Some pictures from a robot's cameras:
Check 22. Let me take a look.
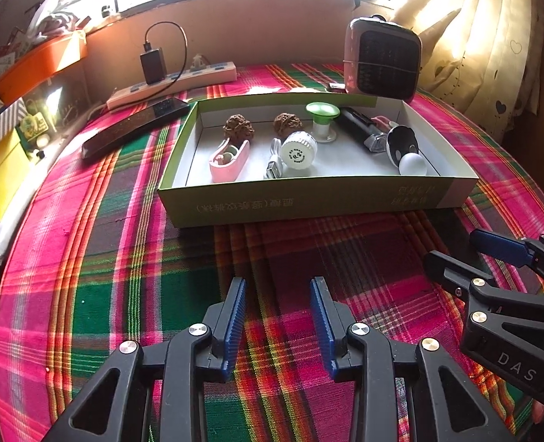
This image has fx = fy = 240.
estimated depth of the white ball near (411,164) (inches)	7
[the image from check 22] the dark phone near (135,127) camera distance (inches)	10
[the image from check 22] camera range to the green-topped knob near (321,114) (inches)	8
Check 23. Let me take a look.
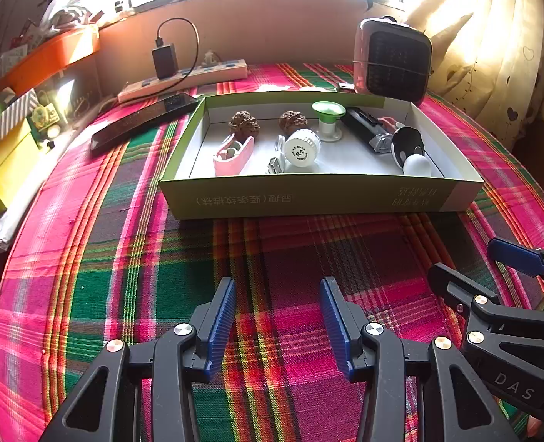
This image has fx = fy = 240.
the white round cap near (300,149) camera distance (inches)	7
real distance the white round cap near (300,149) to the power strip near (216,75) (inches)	12
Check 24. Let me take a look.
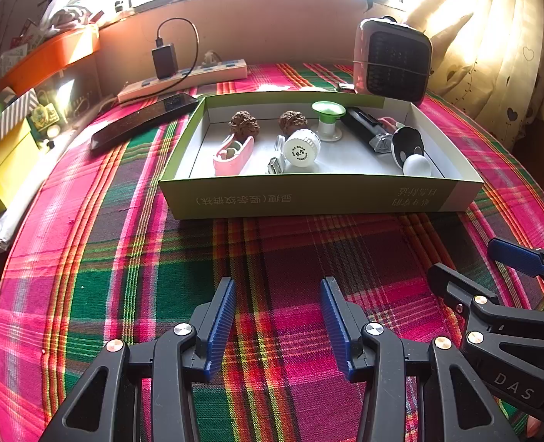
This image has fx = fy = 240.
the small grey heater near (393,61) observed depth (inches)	9
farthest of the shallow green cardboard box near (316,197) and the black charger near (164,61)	black charger
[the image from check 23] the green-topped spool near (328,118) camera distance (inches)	8
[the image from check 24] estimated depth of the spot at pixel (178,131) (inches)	10
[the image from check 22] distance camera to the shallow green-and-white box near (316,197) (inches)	6
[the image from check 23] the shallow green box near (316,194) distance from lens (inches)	6
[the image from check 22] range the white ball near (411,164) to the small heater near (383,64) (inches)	8
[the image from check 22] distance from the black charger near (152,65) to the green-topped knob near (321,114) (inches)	14
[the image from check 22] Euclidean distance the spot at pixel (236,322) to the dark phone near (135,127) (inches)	11
